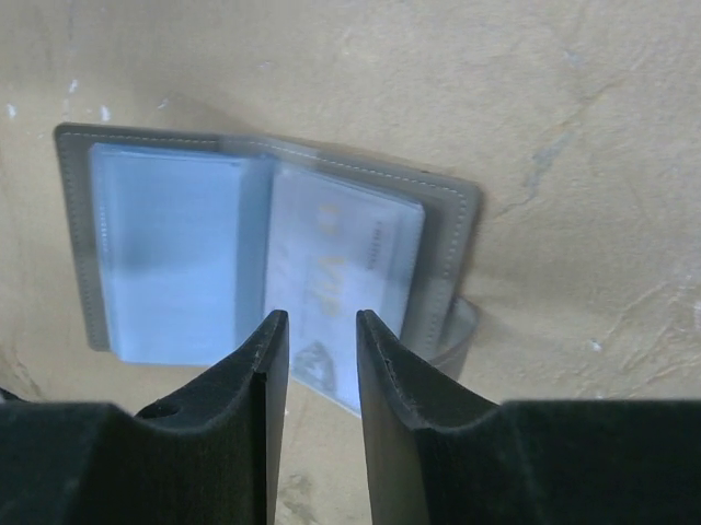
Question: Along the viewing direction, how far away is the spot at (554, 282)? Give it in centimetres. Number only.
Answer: 16

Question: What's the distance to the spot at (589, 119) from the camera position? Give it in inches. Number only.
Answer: 5

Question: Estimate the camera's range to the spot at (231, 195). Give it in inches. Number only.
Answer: 7

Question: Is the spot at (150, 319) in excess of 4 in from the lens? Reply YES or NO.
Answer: YES

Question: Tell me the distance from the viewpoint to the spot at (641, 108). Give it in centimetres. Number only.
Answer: 13

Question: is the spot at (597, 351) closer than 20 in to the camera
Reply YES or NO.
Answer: YES

